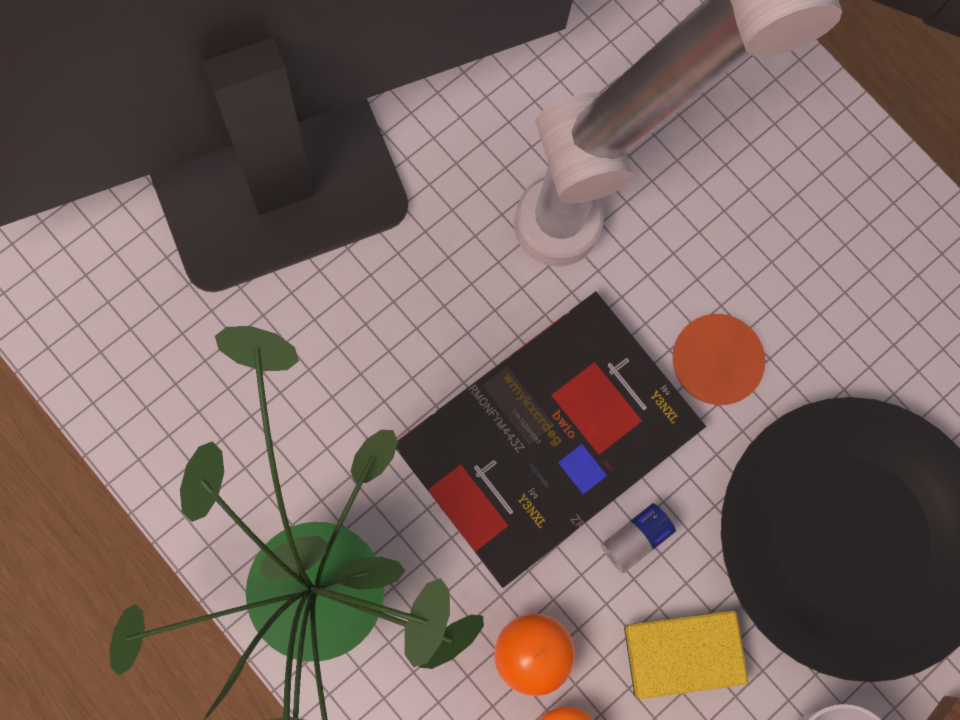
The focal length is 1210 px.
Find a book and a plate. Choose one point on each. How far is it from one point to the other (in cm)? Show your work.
Book: pixel (548, 438), depth ≈ 110.1 cm
Plate: pixel (849, 538), depth ≈ 111.2 cm
Difference in the image plane ≈ 29.2 cm
Depth difference = 111.2 − 110.1 = 1.1 cm
Total distance = √(difference in the image plane² + depth difference²) = √(29.2² + 1.1²) = 29.2 cm
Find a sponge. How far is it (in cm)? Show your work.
Pixel: (685, 654)
Opposite edges: (629, 662), (742, 646)
Apparent size = √((742 − 629)² + (662 − 646)²) = 114 px
Actual size ≈ 10.1 cm
Depth = focal length × actual size ÷ apparent size = 1210 × 10.1 ÷ 114 = 107.2 cm
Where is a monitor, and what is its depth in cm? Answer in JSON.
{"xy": [161, 111], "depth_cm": 93.4}
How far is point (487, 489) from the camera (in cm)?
108.8
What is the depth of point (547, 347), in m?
1.120
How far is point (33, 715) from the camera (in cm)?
178.1
